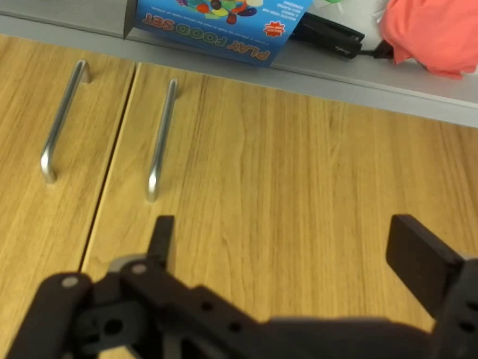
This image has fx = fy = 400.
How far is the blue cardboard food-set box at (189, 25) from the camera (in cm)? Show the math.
Real size: about 30.6 cm
Endpoints: (125, 25), (296, 25)
Apparent size = 296 - 125 = 171 px
Distance = focal length * real size / apparent size = 400 * 30.6 / 171 = 71.6 cm
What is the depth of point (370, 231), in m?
0.32
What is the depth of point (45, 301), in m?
0.10
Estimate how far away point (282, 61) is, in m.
0.88
